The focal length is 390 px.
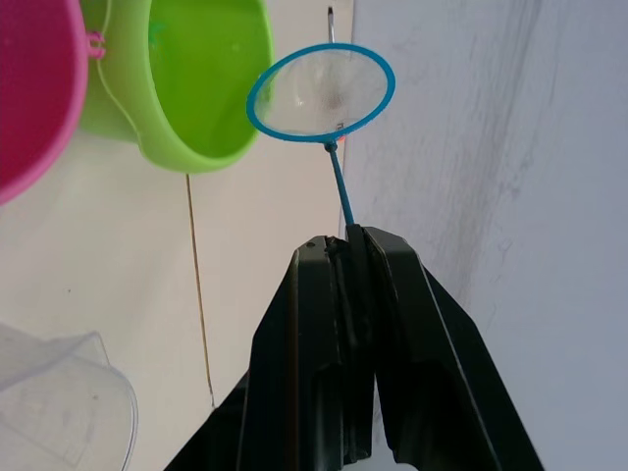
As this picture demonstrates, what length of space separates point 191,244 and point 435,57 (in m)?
0.418

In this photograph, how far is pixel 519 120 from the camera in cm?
51.0

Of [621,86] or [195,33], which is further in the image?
[621,86]

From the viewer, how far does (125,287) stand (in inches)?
10.55

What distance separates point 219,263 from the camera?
361mm

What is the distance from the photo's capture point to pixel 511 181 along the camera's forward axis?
54.0 cm

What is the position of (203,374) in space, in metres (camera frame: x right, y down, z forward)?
(-0.106, 0.137, 0.368)

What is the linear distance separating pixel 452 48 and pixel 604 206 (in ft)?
0.951

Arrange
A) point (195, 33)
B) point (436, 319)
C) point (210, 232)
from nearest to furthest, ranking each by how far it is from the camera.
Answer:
point (436, 319) → point (195, 33) → point (210, 232)

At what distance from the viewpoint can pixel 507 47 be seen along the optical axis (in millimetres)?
487

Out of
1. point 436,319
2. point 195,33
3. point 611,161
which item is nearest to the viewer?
point 436,319

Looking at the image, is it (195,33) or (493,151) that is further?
(493,151)

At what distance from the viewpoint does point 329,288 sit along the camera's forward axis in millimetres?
67

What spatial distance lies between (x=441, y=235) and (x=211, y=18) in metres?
0.487

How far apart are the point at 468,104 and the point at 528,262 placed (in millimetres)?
248

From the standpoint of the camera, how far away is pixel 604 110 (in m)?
0.466

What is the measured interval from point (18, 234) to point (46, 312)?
0.050 meters

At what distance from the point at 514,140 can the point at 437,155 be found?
104mm

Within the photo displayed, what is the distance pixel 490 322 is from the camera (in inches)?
24.58

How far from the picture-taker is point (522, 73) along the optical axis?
49.0cm

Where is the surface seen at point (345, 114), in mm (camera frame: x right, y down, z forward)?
(16, -58, 190)

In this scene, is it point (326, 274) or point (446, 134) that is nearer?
point (326, 274)

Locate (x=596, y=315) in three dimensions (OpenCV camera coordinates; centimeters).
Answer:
(40.6, 12.0, 54.4)
